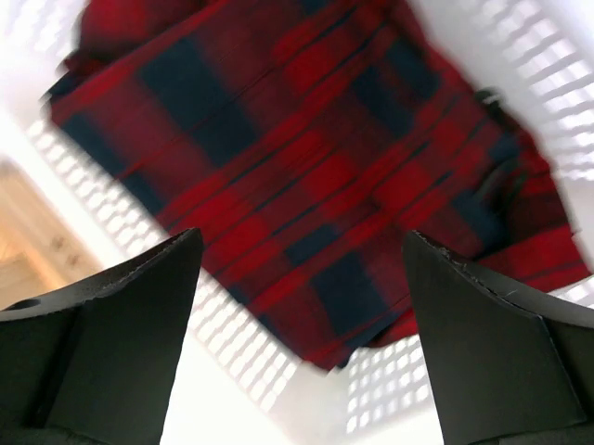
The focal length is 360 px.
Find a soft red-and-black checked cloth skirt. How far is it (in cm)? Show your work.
Pixel: (302, 130)
Endpoints: (209, 271), (429, 46)
Size in the image = √((429 − 209)² + (271 − 46)²) = 315 px
Physical size ≈ 19.2 cm
Depth = focal length × physical size ÷ size in the image = 360 × 19.2 ÷ 315 = 21.9 cm
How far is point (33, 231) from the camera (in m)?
0.35
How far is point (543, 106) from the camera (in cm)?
19.9
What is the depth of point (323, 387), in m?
0.26
